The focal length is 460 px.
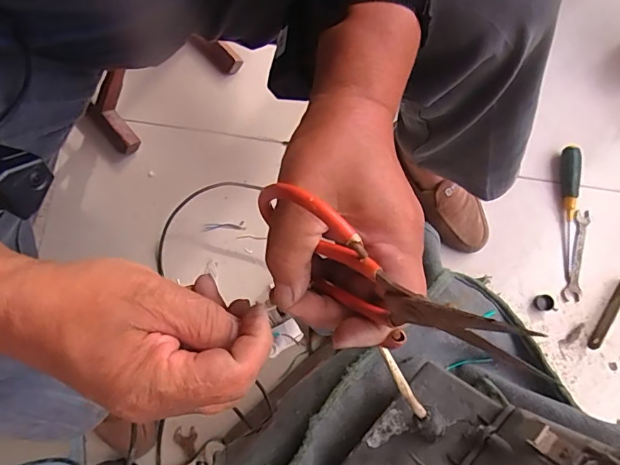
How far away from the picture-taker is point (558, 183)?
838mm

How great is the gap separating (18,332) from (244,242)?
0.573 meters

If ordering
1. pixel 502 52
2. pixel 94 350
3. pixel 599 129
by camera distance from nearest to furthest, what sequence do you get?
pixel 94 350
pixel 502 52
pixel 599 129

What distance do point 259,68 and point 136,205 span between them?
12.91 inches

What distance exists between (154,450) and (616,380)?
0.740 meters

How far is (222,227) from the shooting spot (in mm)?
778

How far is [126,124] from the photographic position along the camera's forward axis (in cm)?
79.8

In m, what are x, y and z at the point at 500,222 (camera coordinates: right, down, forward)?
(0.330, -0.018, 0.820)

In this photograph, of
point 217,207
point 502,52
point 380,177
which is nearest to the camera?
point 380,177

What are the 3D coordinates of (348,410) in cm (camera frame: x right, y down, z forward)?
(3.6, 17.0, 44.5)

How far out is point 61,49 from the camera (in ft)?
1.173

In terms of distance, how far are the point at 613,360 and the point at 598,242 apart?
196 millimetres

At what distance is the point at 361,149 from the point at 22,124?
0.303m

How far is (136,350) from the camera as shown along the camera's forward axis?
20.8 centimetres

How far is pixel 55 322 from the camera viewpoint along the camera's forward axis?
20.4 cm

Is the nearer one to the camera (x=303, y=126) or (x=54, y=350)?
(x=54, y=350)

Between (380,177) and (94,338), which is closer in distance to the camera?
(94,338)

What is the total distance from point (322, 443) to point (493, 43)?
1.213 feet

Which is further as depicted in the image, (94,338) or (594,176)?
(594,176)

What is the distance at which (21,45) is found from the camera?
33.2cm

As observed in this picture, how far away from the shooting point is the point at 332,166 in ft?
0.779

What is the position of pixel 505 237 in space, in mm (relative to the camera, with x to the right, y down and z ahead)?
(338, 9, 818)

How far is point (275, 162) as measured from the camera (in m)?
0.827
